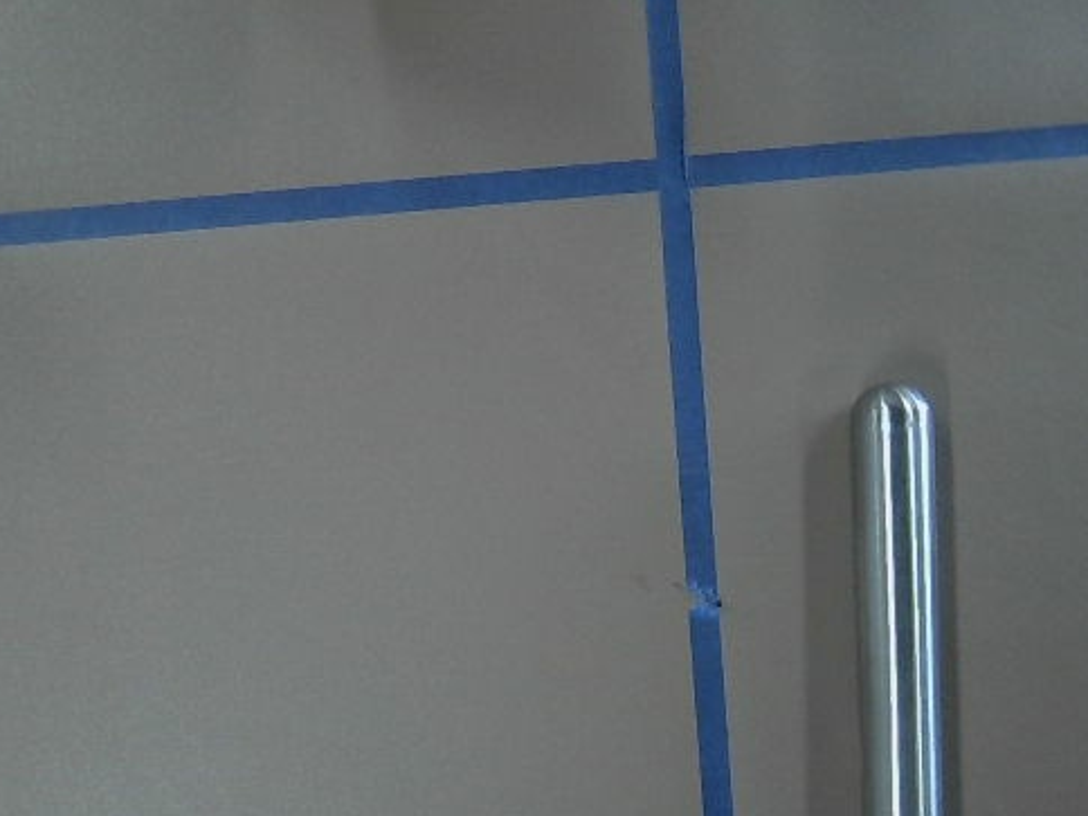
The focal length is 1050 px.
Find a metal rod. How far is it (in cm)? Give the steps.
Location: (895, 576)
Endpoints: (862, 666), (939, 664)
Apparent size = sqrt((939 - 862)^2 + (666 - 664)^2) = 77 px
Actual size: about 2.3 cm
Distance from the camera = focal length * actual size / apparent size = 1050 * 2.3 / 77 = 31.4 cm
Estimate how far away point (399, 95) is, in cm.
32.2
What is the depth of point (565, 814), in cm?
34.5
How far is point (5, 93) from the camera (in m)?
0.321
